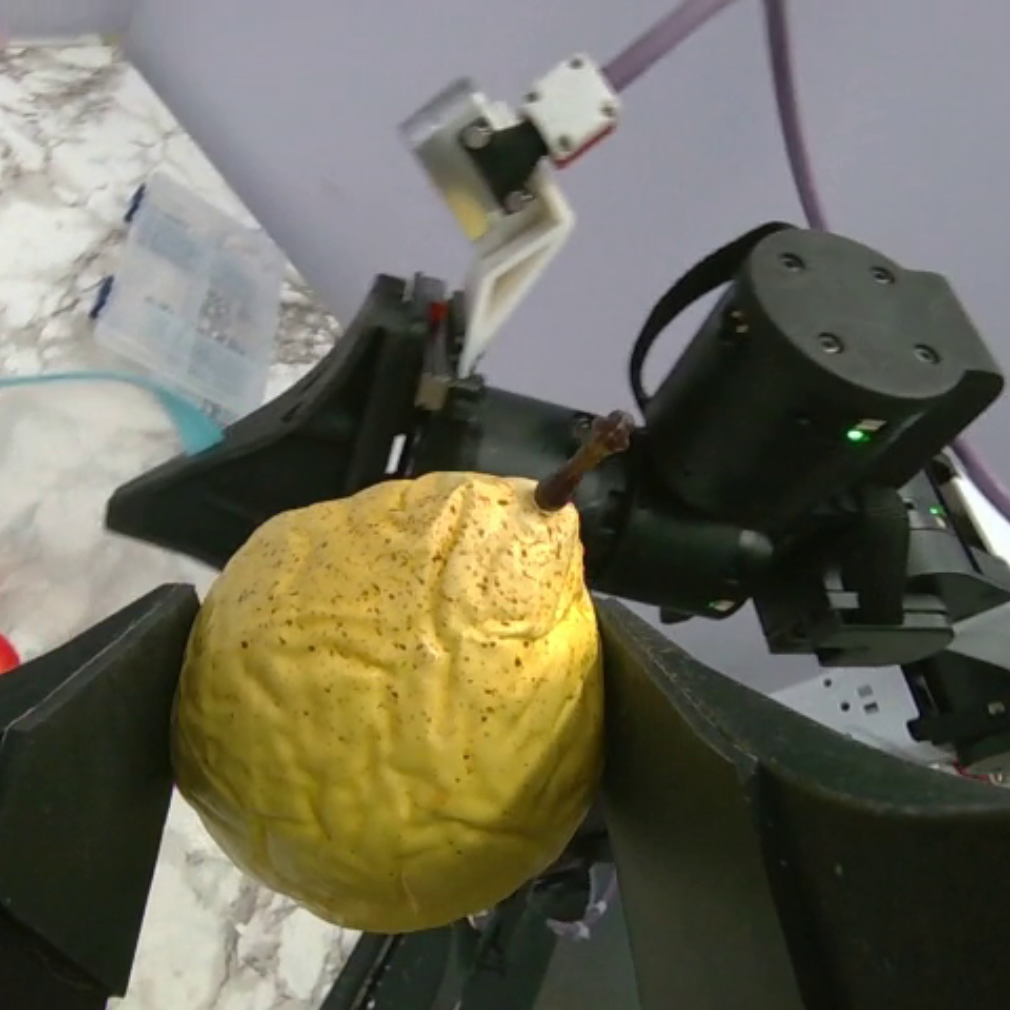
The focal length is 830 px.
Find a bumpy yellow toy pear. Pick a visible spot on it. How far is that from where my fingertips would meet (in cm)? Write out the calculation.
Where the fingertips would meet: pixel (384, 619), depth ≈ 14.9 cm
Bumpy yellow toy pear: pixel (396, 726), depth ≈ 10.5 cm
Ahead = object depth - fingertip depth = 10.5 - 14.9 = -4.4 cm
Right of the fingertips ≈ 0.3 cm
Down from the fingertips ≈ 0.8 cm
Distance = sqrt(ahead^2 + right^2 + down^2) = sqrt((-4.4)^2 + 0.3^2 + 0.8^2) = 4.5 cm
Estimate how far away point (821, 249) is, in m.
0.208
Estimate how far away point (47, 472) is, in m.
0.546
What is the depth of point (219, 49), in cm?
79.5
